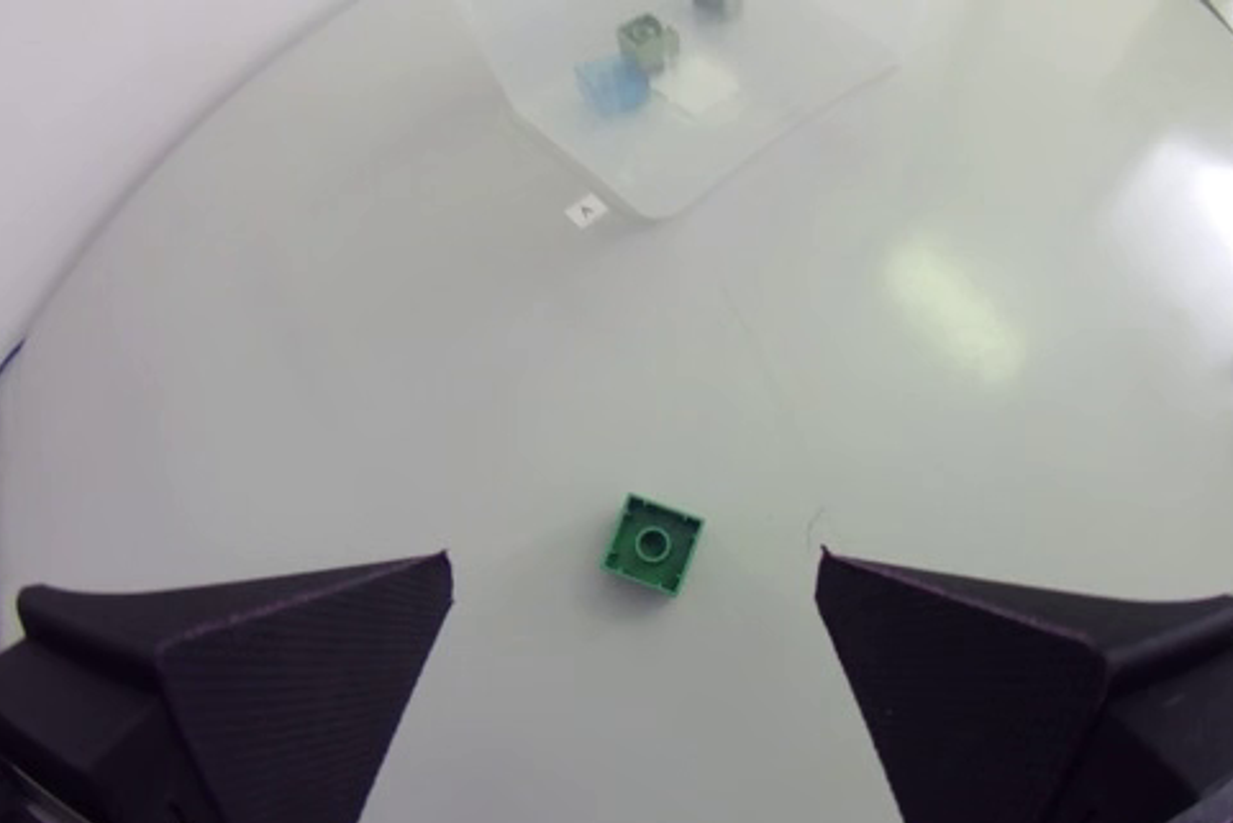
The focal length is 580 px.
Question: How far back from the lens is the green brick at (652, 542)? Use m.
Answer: 0.223m

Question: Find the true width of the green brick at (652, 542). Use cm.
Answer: 3.1cm

